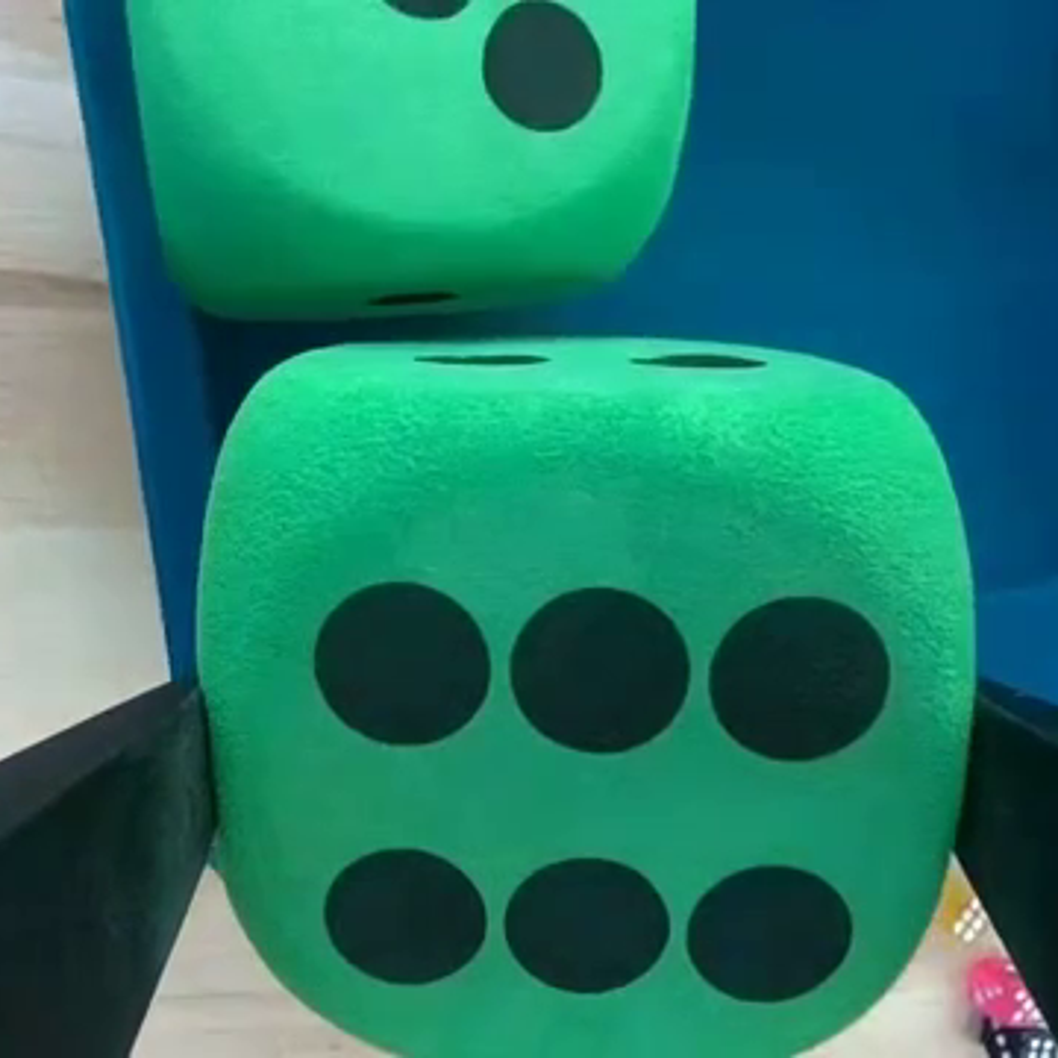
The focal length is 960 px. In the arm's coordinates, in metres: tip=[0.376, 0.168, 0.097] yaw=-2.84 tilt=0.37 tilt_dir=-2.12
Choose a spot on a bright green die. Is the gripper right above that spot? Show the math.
Bright green die: at (589, 747)
Going straight down, the gripper lands at: (581, 703)
Gap right in the image: about -0.005 m
Gap up in the image: about 0.001 m
Image right, in the arm's axes = (cos(yaw), sin(yaw)) = (cos(-2.84), sin(-2.84)) = (-0.955, -0.297)
Image up, in the arm's axes = (-sin(yaw), cos(yaw)) = (0.297, -0.955)
Move = gap right * image right + gap up * image up = -0.005 * (-0.955, -0.297) + 0.001 * (0.297, -0.955) = (0.005, 0.001) m
Target = tip + move = (0.376, 0.168) + (0.005, 0.001) = (0.381, 0.169) m
Length of the move = sqrt(0.005^2 + 0.001^2) = 0.005 m
Lined up (within 0.02 m)? 0.005 < 0.02, so yes
